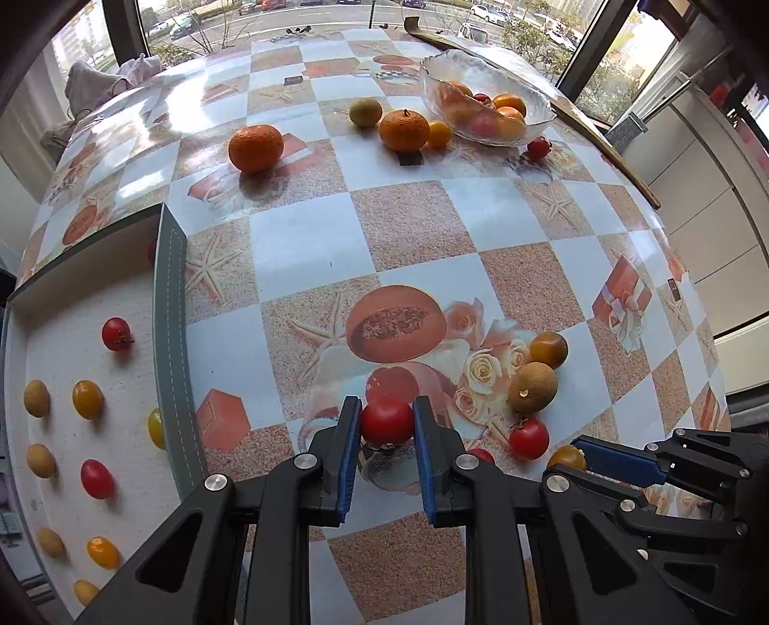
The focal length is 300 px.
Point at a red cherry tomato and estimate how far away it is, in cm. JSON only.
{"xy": [386, 423], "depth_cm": 11.1}
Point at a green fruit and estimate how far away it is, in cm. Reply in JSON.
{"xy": [365, 111], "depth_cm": 18.4}
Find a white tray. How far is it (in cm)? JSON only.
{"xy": [170, 337], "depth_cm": 11.7}
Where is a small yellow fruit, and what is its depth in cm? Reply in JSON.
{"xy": [440, 134], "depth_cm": 19.1}
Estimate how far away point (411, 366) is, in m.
0.15
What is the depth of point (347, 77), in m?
0.23
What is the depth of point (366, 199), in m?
0.18
